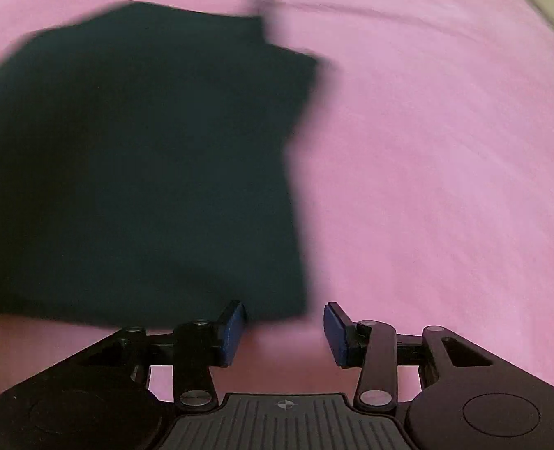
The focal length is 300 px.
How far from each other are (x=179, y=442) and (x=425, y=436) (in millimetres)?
45

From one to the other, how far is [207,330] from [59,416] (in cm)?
5.6

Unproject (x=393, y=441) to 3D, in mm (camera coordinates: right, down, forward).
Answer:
(21, 39, 43)

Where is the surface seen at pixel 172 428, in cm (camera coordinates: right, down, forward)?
(-2.0, 3.9, 4.8)

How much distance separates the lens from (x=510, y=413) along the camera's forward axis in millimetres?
42

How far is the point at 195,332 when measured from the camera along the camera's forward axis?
0.09 meters

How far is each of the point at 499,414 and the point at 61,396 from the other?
9.4 centimetres

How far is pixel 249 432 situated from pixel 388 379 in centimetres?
3.5

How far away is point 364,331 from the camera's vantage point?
0.309 ft

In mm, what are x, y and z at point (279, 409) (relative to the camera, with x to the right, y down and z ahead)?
(0, 37, 55)

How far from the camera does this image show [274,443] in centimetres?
4.5

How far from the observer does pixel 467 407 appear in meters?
0.05

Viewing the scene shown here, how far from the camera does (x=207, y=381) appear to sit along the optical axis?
0.212 ft

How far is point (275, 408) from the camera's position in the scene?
2.17 inches

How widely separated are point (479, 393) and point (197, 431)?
61mm

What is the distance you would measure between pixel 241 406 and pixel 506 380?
0.208ft

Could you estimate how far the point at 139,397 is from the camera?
5.4 centimetres

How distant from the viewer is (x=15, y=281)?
0.476 ft
